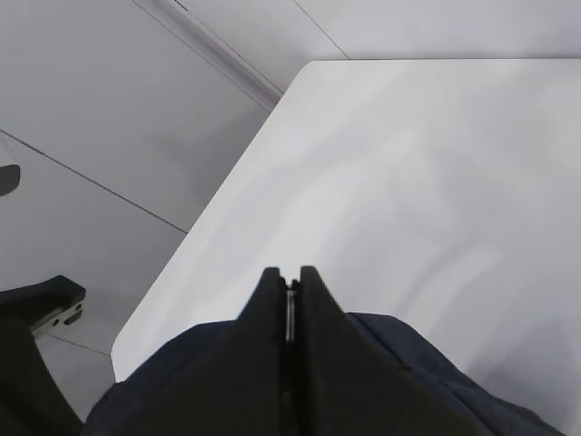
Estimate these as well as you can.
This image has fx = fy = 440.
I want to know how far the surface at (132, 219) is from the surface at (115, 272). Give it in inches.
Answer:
6.8 in
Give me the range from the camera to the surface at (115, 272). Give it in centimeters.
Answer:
129.4 cm
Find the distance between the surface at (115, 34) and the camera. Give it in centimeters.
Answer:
101.2 cm
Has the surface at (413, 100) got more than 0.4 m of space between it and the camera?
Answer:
Yes
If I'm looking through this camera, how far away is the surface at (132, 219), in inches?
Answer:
49.1 in
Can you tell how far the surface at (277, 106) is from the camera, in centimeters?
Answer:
83.2 cm
